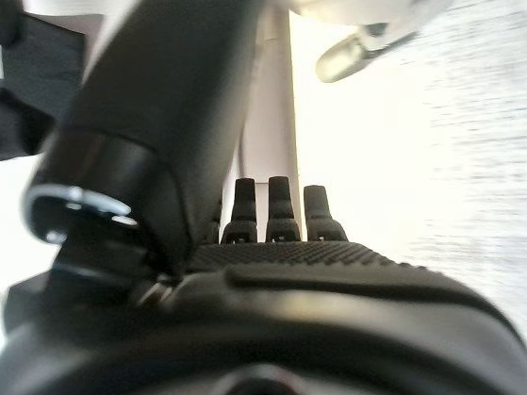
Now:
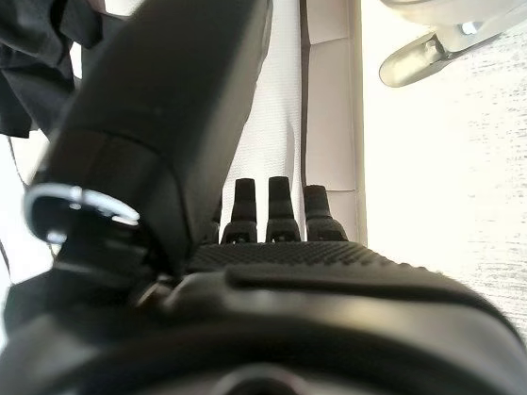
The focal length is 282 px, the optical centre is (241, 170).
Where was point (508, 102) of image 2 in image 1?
[423, 96]
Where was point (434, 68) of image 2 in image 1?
[360, 65]
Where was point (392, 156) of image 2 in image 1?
[328, 146]
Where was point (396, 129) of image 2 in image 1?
[330, 122]
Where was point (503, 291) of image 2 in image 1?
[425, 262]
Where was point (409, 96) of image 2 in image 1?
[340, 92]
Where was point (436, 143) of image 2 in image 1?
[364, 134]
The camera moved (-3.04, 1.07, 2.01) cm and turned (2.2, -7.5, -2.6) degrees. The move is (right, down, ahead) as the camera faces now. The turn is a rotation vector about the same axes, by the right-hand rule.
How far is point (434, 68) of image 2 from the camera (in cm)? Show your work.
Match in image 1: (360, 65)
Lens distortion: small
Corrected for the turn = (360, 65) rotated by (-2.2, 7.5, 2.6) degrees = (409, 77)
Parallax in x = 409 - 434 = -25 px
Pixels from centre = 409 - 241 = 168 px
Depth = (focal length × move right - pixels from centre × move ahead) / parallax = (282 × (-3.04) - 168 × 2.01) / (-25) = (-857.28 - 337.68) / (-25) = -1194.96 / (-25) = 47.8 cm
